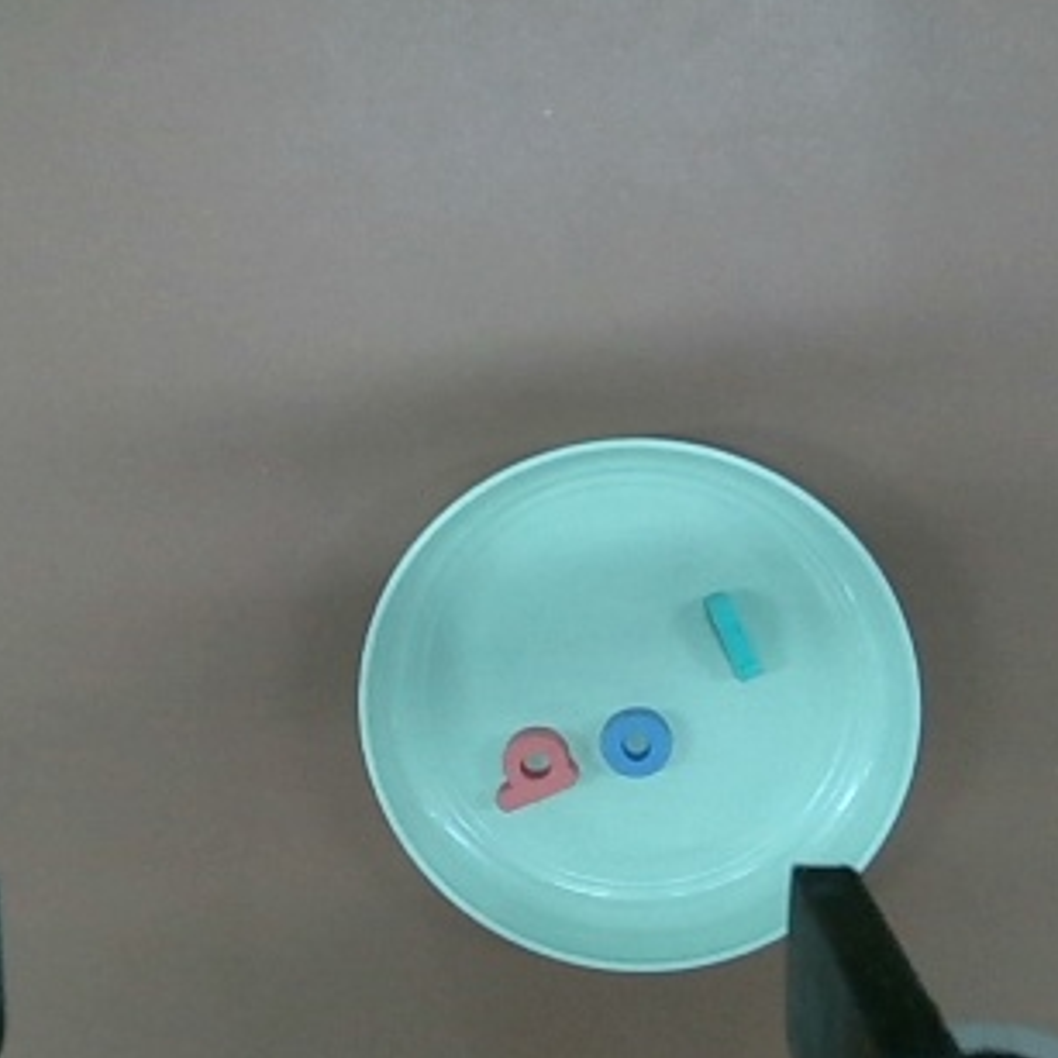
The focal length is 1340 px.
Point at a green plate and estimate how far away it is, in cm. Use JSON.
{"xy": [546, 601], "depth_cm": 49.0}
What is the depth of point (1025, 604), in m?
0.481
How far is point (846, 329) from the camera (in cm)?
47.3
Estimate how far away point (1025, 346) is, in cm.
46.9
